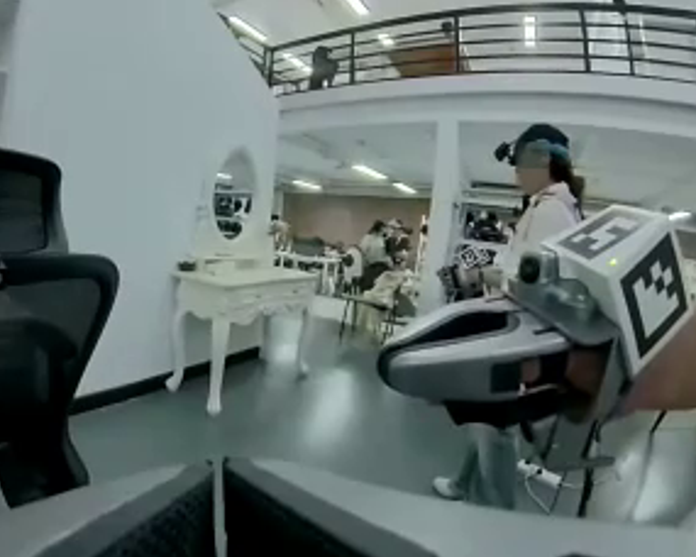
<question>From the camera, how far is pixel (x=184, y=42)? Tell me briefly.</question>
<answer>The estimated depth of pixel (x=184, y=42) from the camera is 1.74 m.</answer>
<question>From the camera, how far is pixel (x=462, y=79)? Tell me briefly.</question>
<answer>The estimated depth of pixel (x=462, y=79) from the camera is 3.93 m.</answer>
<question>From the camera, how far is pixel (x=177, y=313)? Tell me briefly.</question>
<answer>The estimated depth of pixel (x=177, y=313) from the camera is 2.00 m.</answer>
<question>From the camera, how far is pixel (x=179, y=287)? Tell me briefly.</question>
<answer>The estimated depth of pixel (x=179, y=287) from the camera is 2.00 m.</answer>
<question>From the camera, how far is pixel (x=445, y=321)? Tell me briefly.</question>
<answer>The estimated depth of pixel (x=445, y=321) from the camera is 0.26 m.</answer>
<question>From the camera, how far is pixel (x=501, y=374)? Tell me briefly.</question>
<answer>The estimated depth of pixel (x=501, y=374) from the camera is 0.21 m.</answer>
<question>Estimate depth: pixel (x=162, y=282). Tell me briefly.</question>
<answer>Pixel (x=162, y=282) is at a depth of 1.89 m.</answer>
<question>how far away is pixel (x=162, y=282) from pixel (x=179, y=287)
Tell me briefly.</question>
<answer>The real-world distance between pixel (x=179, y=287) and pixel (x=162, y=282) is approximately 0.13 m.</answer>
